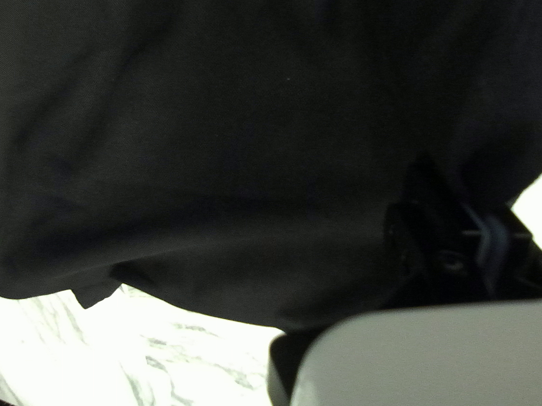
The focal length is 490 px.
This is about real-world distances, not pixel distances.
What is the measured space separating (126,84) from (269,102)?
0.076m

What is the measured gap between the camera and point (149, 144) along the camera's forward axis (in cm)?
24.2

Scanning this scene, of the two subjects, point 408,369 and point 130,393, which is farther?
point 130,393

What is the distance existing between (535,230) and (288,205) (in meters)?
0.098

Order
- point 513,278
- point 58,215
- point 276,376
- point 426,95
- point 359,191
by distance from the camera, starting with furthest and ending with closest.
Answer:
1. point 58,215
2. point 359,191
3. point 426,95
4. point 513,278
5. point 276,376

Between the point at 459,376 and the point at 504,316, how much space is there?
0.015 meters

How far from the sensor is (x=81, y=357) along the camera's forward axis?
0.387 metres

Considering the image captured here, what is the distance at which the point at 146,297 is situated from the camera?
0.320 m

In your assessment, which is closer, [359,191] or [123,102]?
[359,191]

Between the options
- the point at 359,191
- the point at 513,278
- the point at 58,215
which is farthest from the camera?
the point at 58,215

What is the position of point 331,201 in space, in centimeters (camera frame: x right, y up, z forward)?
(2.5, 0.1, 21.1)

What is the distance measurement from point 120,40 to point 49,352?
0.955ft

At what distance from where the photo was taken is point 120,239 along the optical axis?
267 millimetres

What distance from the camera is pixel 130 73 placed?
0.764 feet

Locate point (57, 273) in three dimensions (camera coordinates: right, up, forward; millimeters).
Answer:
(-129, -43, 293)

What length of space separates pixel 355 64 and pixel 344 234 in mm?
71

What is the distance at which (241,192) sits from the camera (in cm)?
23.0

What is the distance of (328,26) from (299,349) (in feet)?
0.442

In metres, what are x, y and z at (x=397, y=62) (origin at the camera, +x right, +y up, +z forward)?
(0.045, 0.050, 0.180)

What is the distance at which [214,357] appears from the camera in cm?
31.9

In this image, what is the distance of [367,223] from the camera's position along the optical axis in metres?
0.209

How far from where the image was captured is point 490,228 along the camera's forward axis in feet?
0.403

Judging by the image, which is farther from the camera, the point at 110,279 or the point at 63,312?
the point at 63,312
